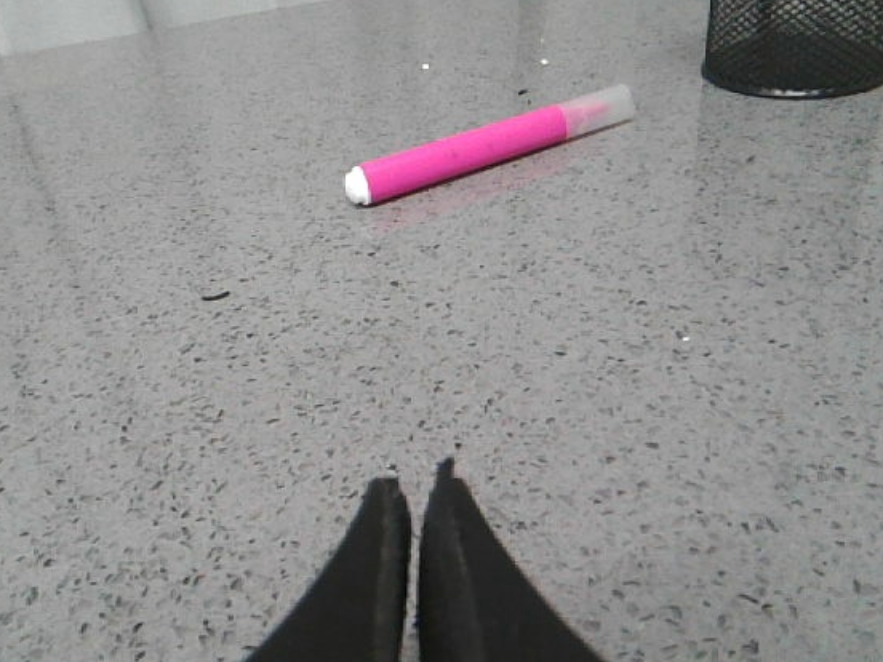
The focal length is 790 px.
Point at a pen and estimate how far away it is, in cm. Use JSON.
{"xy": [488, 146], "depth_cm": 31.8}
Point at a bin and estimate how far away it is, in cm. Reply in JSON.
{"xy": [808, 24], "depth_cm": 33.2}
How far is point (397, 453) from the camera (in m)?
0.193
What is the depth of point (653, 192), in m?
0.289
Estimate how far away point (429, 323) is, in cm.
23.6
